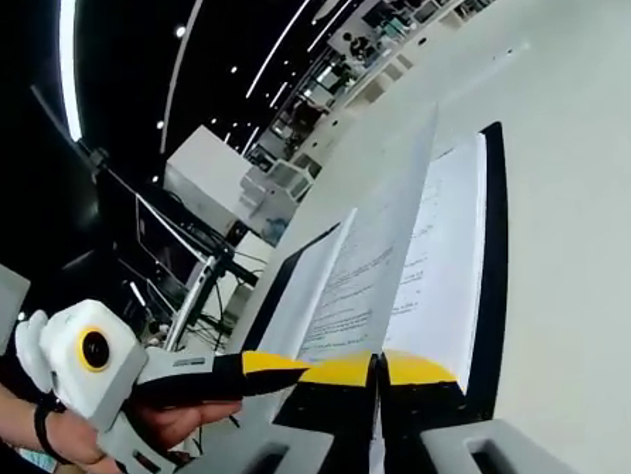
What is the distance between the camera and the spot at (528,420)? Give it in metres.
0.079

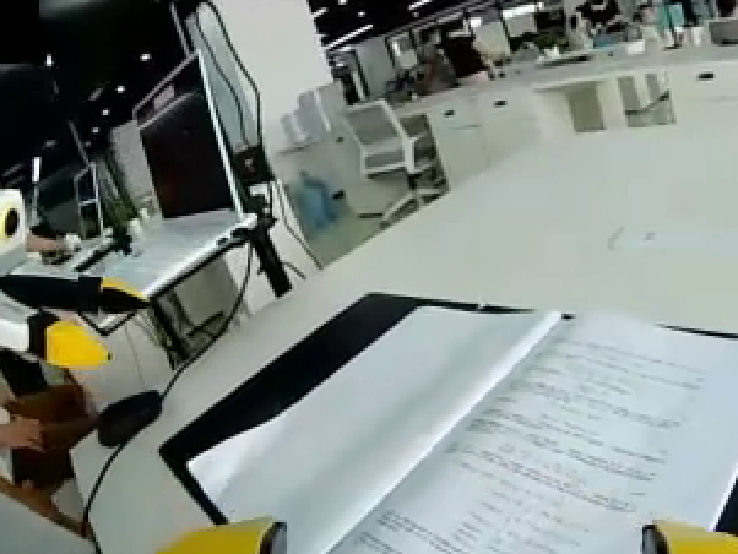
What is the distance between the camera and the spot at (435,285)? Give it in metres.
0.596

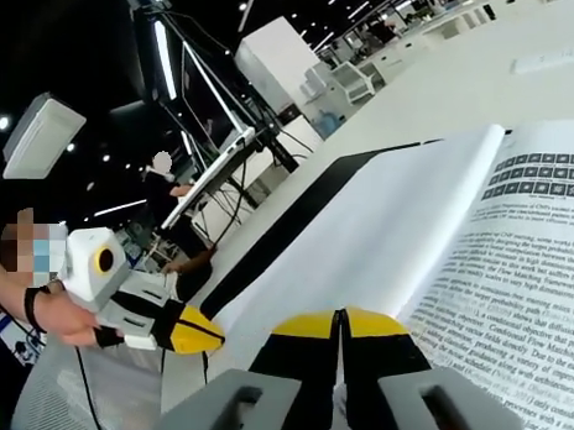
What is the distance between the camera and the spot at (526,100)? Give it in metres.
0.144

